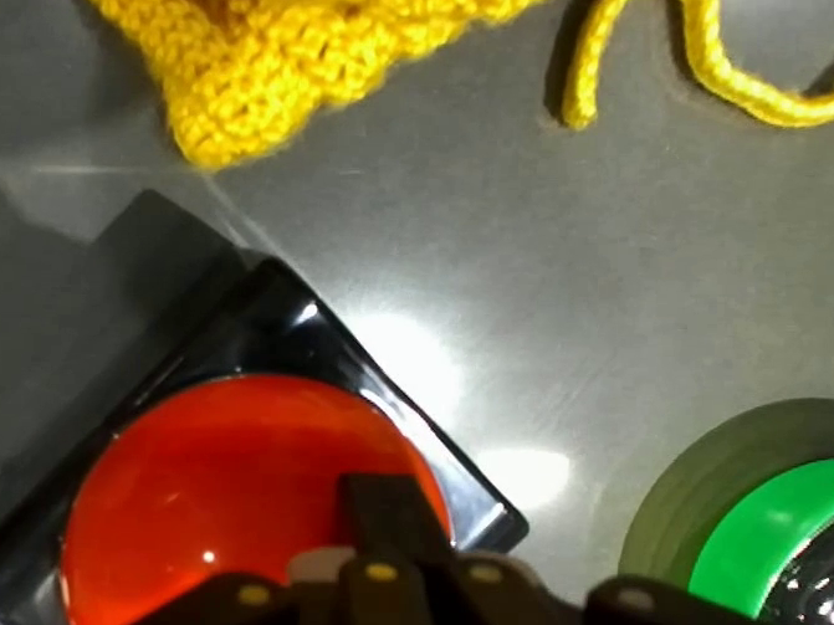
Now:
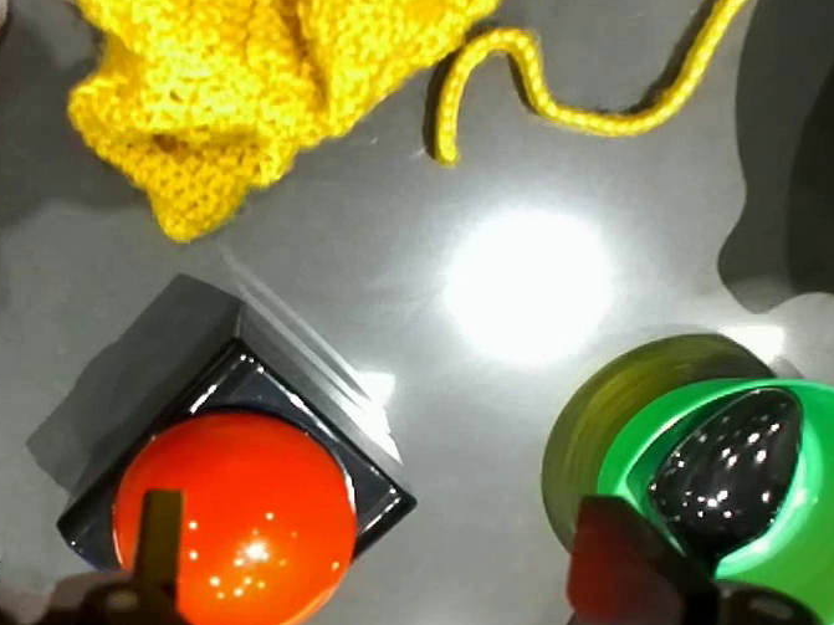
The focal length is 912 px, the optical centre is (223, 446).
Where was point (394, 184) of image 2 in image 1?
[497, 145]
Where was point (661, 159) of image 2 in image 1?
[820, 170]
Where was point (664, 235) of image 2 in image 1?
[810, 267]
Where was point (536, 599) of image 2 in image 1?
out of view
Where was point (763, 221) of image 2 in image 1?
out of view
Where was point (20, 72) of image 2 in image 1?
out of view
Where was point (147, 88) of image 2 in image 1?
out of view
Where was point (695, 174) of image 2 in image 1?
out of view
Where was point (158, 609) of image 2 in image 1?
on the gripper
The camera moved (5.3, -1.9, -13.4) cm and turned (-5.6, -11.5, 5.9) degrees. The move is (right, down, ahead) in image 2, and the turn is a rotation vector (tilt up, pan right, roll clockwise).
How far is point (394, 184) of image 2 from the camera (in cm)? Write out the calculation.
Same point in image 1: (497, 145)
Lens distortion: small
With the camera's turn undone = (497, 145) rotated by (5.6, 11.5, -5.9) degrees = (686, -29)
Shift in x = 686 - 394 = 292 px
Pixels from centre = 686 - 223 = 463 px
Depth = (focal length * move right - pixels from centre * move ahead) / shift = (912 * 5.3 - 463 * (-13.4)) / 292 = (4833.6 - (-6204.2)) / 292 = 11037.8 / 292 = 37.8 cm
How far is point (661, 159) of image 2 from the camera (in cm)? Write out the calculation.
Same point in image 1: (820, 170)
Lens distortion: small
With the camera's turn undone = (820, 170) rotated by (5.6, 11.5, -5.9) degrees = (1115, -76)
Shift in x = 1115 - 661 = 454 px
Pixels from centre = 1115 - 223 = 892 px
Depth = (focal length * move right - pixels from centre * move ahead) / shift = (912 * 5.3 - 892 * (-13.4)) / 454 = (4833.6 - (-11952.8)) / 454 = 16786.4 / 454 = 37.0 cm
